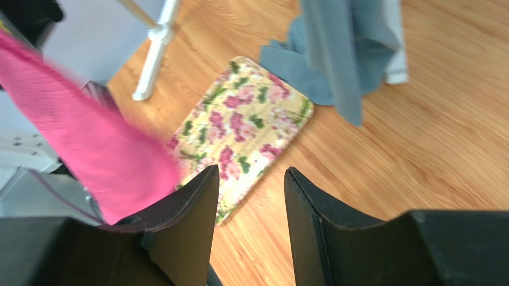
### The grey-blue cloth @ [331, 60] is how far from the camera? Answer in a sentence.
The depth is 9.3in.

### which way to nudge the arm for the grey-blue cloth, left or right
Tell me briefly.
right

